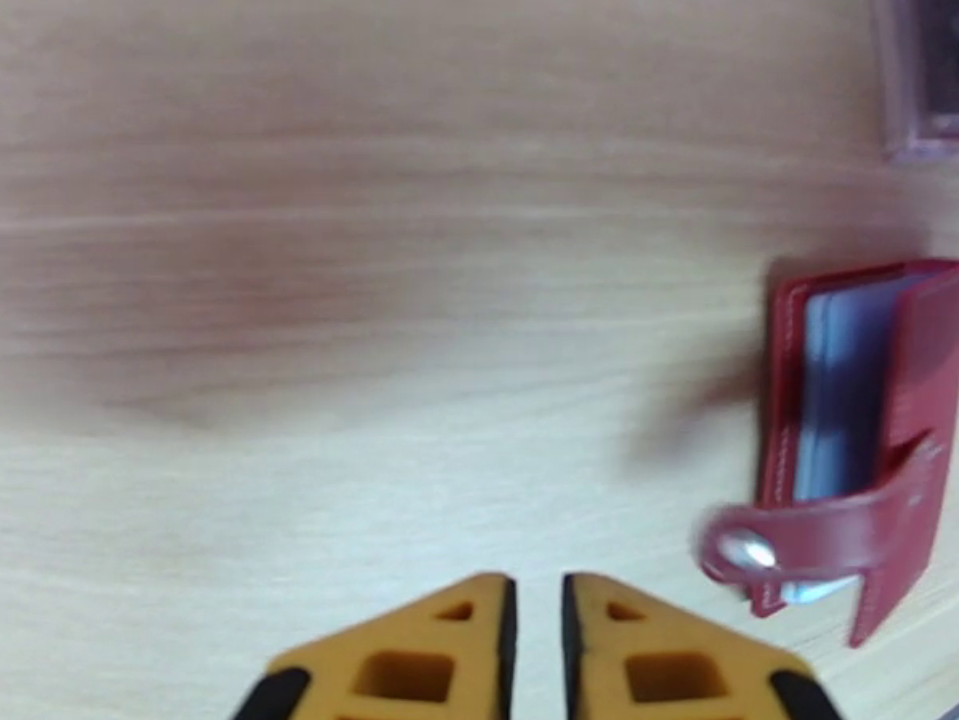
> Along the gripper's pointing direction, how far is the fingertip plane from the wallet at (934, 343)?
About 6.7 cm, forward only.
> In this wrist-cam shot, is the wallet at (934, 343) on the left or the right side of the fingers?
From what I can see, right.
